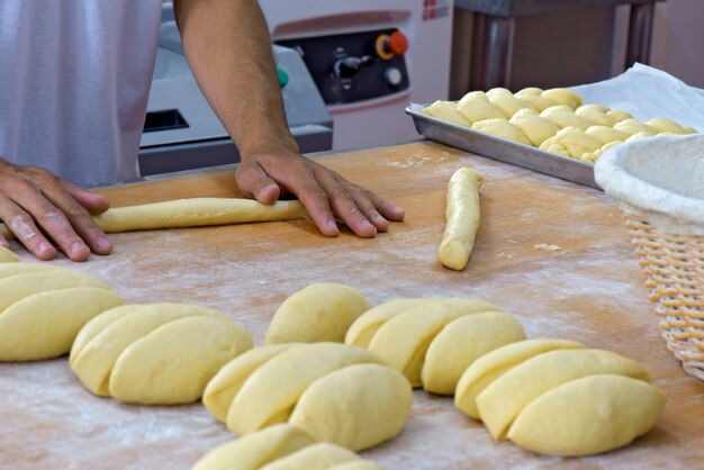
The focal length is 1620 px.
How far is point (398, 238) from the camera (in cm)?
188.0
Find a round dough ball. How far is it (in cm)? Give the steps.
Position in the image: (155, 351)
Edge pixels: (70, 362), (250, 340)
Apparent size = √((250 − 70)² + (362 − 340)²) = 181 px
Physical size ≈ 16.3 cm
Distance from the camera = focal length × physical size ÷ apparent size = 1620 × 16.3 ÷ 181 = 145.9 cm
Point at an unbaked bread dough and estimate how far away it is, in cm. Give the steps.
Position in the image: (312, 392)
Edge pixels: (208, 386), (408, 399)
Apparent size = √((408 − 208)² + (399 − 386)²) = 200 px
Physical size ≈ 17.0 cm
Distance from the camera = focal length × physical size ÷ apparent size = 1620 × 17.0 ÷ 200 = 137.7 cm
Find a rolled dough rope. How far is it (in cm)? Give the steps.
Position in the image: (460, 218)
Edge pixels: (453, 269), (468, 166)
Apparent size = √((468 − 453)² + (269 − 166)²) = 104 px
Physical size ≈ 11.9 cm
Distance from the camera = focal length × physical size ÷ apparent size = 1620 × 11.9 ÷ 104 = 185.4 cm
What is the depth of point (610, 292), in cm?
172.1
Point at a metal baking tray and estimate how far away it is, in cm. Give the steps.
Position in the image: (501, 148)
Edge pixels: (406, 113), (599, 189)
Apparent size = √((599 − 406)² + (189 − 113)²) = 207 px
Physical size ≈ 27.9 cm
Distance from the camera = focal length × physical size ÷ apparent size = 1620 × 27.9 ÷ 207 = 218.3 cm
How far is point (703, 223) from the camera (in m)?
1.391
